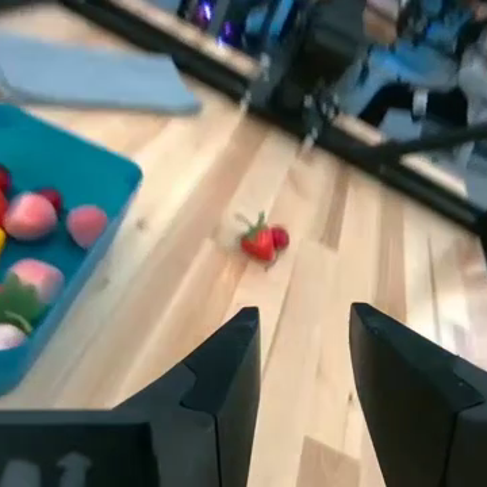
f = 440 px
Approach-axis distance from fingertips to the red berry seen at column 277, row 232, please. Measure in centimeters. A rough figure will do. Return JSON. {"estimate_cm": 32}
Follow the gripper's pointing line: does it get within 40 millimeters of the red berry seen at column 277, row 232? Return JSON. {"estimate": false}
